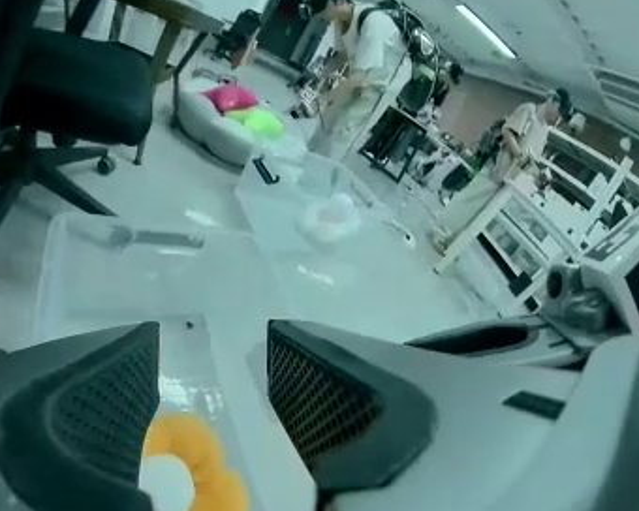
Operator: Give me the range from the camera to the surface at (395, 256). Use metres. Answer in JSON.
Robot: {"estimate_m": 1.942}
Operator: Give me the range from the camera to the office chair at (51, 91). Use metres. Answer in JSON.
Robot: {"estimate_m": 0.252}
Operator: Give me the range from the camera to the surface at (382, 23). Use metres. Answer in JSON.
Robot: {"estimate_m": 1.276}
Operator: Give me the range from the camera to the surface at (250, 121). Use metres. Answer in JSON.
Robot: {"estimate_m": 1.428}
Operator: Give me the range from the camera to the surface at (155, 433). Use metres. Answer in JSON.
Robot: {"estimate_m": 0.451}
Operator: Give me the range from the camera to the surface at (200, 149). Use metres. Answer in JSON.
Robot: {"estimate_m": 1.361}
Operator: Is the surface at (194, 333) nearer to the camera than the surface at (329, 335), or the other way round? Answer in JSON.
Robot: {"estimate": "surface at (329, 335)"}
